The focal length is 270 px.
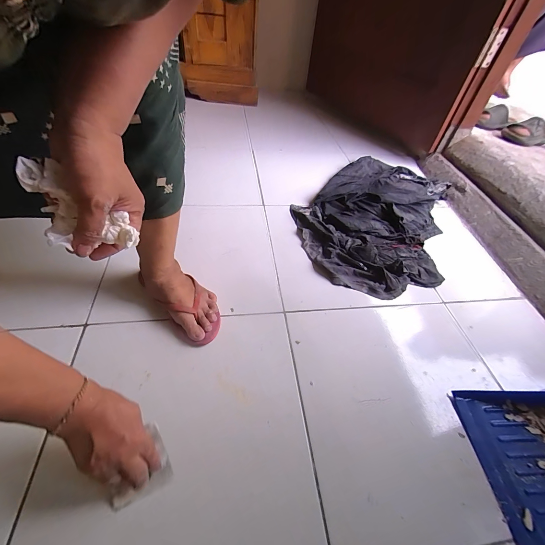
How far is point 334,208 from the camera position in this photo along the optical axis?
83.5 centimetres

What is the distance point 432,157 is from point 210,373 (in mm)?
1115

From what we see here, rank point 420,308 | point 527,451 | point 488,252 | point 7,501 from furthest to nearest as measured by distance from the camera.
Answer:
1. point 488,252
2. point 420,308
3. point 527,451
4. point 7,501

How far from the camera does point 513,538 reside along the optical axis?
14.74 inches

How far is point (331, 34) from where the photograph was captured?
4.121ft

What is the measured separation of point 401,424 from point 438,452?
2.42 inches

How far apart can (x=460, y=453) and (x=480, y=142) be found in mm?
1014

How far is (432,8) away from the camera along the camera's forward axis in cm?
93.5

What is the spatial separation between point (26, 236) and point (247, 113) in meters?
1.109

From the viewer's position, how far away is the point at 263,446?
1.402 feet

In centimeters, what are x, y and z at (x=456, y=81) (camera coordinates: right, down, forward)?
(61.4, -63.7, 90.6)

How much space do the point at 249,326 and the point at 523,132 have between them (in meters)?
1.209

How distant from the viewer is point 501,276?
2.445 feet

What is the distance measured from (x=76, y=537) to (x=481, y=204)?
3.940ft

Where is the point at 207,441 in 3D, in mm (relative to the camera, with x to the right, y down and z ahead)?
(-102, 264, 424)

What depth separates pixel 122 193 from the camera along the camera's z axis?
10.13 inches

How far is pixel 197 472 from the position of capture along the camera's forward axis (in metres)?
0.397

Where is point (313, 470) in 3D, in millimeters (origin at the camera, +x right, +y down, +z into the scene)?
(63, 299, 411)

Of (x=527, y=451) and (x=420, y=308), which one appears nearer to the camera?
(x=527, y=451)

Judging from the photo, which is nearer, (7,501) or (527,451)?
(7,501)

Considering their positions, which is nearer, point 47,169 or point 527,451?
point 47,169

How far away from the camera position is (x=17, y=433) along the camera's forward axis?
0.399 meters

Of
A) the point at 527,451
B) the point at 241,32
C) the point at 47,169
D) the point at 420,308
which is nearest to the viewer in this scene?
the point at 47,169
